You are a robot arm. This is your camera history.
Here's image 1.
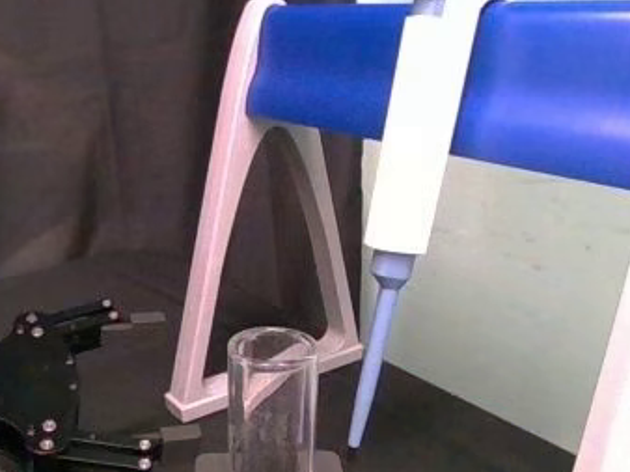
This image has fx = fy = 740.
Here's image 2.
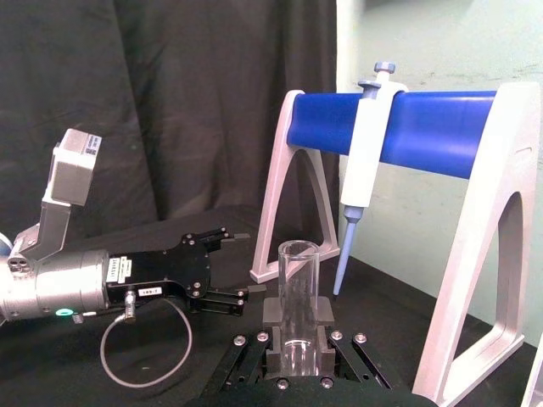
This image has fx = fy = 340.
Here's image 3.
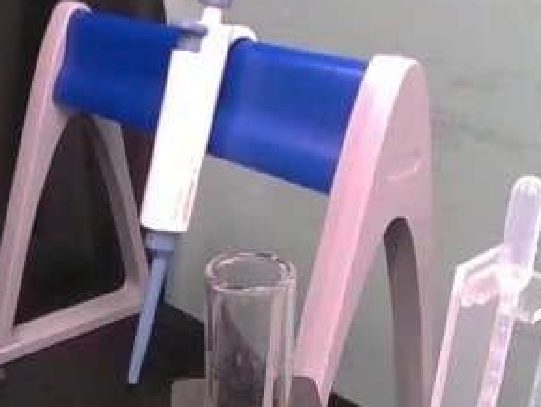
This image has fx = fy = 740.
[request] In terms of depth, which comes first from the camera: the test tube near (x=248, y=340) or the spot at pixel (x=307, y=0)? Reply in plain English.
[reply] The test tube near (x=248, y=340) is the nearer one.
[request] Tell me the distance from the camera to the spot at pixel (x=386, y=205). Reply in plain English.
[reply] It's roughly 374 mm from the lens.
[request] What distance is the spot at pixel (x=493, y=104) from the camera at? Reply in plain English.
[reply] I'd estimate 746 mm.
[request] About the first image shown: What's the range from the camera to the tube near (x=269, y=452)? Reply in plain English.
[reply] It's about 141 mm away.
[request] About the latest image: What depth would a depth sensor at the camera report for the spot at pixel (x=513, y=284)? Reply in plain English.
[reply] The spot at pixel (x=513, y=284) sits about 350 mm away.
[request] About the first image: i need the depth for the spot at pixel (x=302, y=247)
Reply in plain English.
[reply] Depth: 953 mm.
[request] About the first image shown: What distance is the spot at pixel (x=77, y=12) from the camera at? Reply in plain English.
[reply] Approximately 711 mm.
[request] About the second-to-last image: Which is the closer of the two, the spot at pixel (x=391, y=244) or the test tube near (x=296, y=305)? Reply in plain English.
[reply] It looks like the test tube near (x=296, y=305) is nearer.
